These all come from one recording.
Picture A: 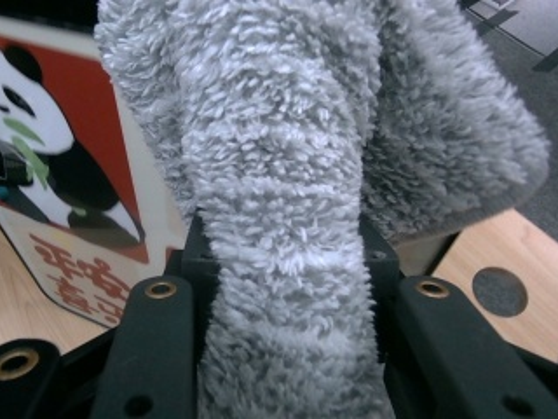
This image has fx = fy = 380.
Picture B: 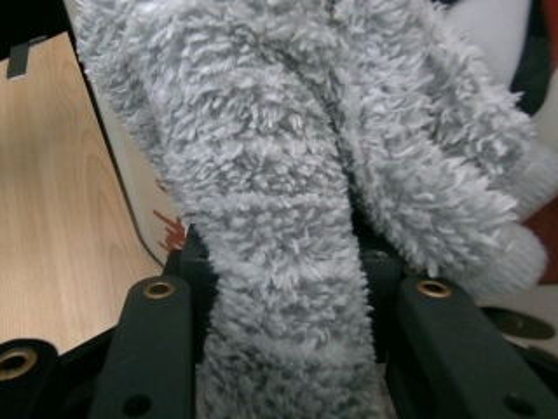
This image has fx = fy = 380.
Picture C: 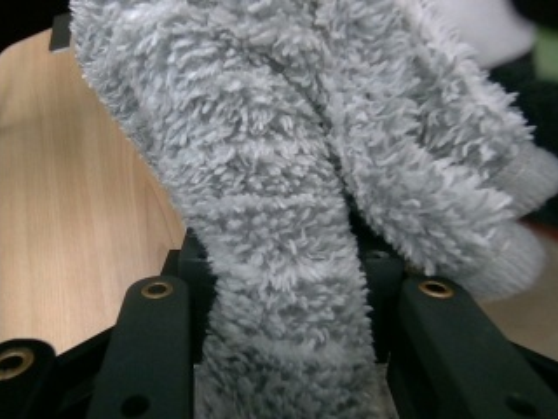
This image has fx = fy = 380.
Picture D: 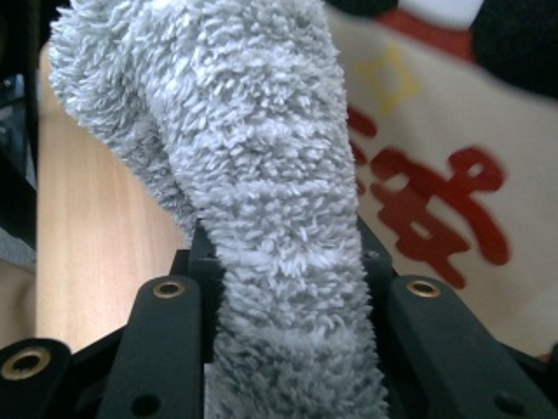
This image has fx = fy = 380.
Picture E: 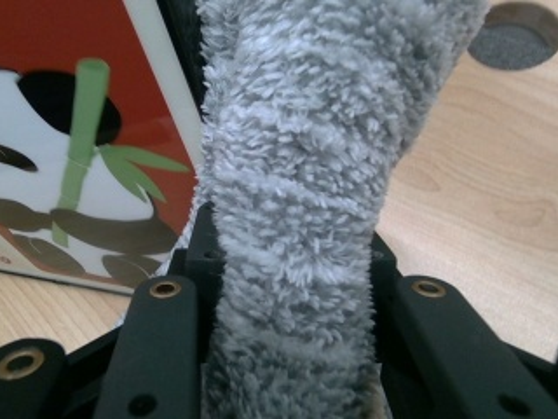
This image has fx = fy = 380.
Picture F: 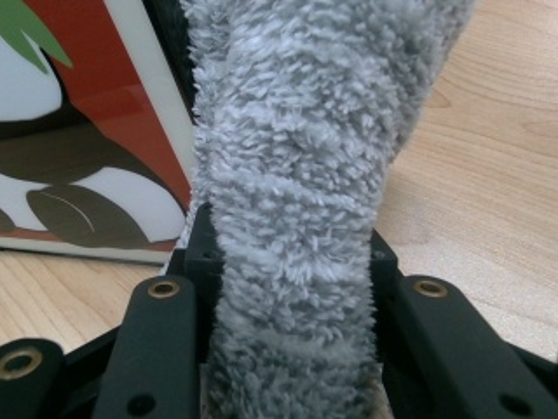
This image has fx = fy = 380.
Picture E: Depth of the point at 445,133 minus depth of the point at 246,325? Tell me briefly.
About 152 mm further away.
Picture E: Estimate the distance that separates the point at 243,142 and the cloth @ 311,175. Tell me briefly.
Looks like 14 mm.
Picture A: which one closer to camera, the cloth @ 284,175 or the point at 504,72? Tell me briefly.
Going with the cloth @ 284,175.
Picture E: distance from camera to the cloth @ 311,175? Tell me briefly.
The cloth @ 311,175 sits about 70 mm away.
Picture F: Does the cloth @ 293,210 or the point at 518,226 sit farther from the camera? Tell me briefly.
That would be the point at 518,226.
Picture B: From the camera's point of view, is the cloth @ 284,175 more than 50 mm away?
Yes
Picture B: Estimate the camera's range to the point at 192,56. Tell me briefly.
The depth is 69 mm.
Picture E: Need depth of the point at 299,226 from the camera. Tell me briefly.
It's roughly 71 mm from the lens.
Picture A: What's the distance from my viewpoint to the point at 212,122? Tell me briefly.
It's 72 mm away.
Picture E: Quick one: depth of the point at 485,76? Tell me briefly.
The depth is 231 mm.
